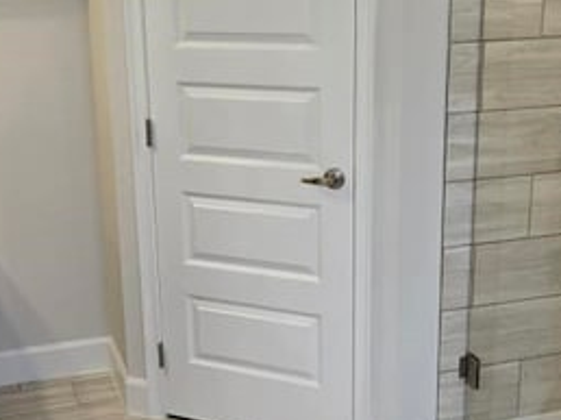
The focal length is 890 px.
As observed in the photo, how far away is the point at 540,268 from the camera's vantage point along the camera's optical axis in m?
2.93

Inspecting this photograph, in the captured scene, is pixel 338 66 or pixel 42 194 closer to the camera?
pixel 338 66

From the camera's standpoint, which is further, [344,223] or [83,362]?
[83,362]

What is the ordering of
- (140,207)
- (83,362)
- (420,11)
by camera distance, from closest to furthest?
(420,11), (140,207), (83,362)

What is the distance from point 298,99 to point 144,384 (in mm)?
1234

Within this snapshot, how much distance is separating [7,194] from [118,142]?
2.06 feet

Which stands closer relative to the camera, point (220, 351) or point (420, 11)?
point (420, 11)

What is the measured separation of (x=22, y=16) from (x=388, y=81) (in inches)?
56.4

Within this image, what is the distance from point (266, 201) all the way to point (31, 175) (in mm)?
1048

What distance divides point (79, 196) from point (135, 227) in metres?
0.49

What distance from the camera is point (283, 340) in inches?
118

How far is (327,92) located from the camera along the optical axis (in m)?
2.71

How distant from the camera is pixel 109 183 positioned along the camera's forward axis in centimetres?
322

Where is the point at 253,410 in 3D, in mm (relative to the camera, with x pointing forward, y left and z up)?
(3120, 96, -697)

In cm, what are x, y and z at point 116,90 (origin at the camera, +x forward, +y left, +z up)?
(299, 55, 40)

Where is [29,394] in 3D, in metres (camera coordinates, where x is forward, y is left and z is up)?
(3.50, 0.99, -0.73)

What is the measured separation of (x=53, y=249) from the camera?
3.51 metres

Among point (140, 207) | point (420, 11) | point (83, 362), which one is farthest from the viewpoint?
point (83, 362)

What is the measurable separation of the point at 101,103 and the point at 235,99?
0.63 m

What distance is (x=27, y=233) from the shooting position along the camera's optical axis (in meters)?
3.46

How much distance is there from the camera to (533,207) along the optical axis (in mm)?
2862

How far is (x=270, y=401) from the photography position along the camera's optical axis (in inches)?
121

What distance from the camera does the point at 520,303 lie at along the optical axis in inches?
115
